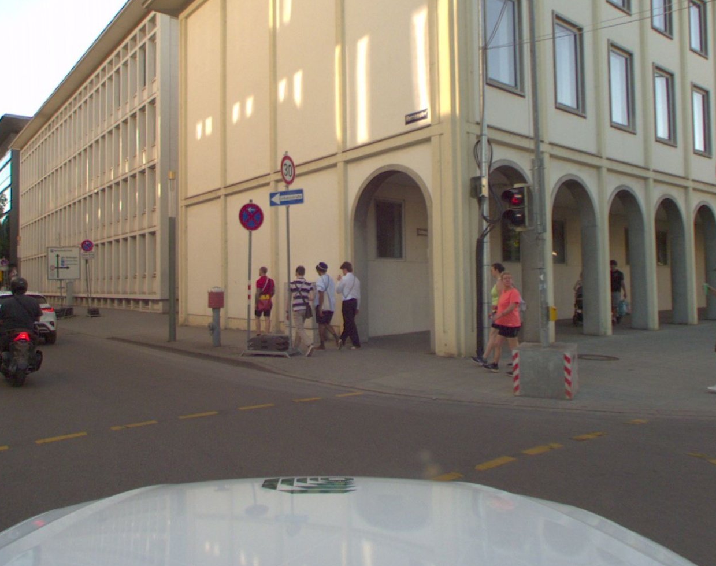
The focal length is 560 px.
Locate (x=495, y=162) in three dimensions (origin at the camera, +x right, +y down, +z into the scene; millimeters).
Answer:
(2665, -2396, 11482)

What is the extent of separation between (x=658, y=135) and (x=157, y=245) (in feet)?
66.5

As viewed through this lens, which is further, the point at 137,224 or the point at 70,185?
the point at 70,185

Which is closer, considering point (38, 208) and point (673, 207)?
point (673, 207)

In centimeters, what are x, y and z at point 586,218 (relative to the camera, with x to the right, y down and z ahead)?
(550, -158, 1436)

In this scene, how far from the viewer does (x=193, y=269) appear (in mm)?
18671

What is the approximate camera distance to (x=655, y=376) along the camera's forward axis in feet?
28.4

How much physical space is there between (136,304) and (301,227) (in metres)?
18.2

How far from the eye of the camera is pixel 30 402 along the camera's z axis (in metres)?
6.98

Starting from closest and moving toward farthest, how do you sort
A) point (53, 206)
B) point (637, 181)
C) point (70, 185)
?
point (637, 181) < point (70, 185) < point (53, 206)

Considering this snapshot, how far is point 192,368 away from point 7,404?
3.32m

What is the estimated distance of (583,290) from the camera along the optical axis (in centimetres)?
1448

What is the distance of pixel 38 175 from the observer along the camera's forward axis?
45.9 m

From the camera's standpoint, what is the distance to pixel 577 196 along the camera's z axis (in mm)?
14254

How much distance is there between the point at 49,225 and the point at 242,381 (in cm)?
4080

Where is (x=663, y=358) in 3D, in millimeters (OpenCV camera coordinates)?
(5140, 1255, 10262)

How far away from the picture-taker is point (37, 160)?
4590cm

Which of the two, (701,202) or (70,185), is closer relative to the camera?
(701,202)

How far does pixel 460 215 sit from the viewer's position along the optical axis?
10.5 metres

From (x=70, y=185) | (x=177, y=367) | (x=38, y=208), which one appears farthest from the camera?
(x=38, y=208)

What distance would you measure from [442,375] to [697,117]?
15796 millimetres

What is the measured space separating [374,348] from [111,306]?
24.7 m

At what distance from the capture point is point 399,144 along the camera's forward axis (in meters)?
11.5
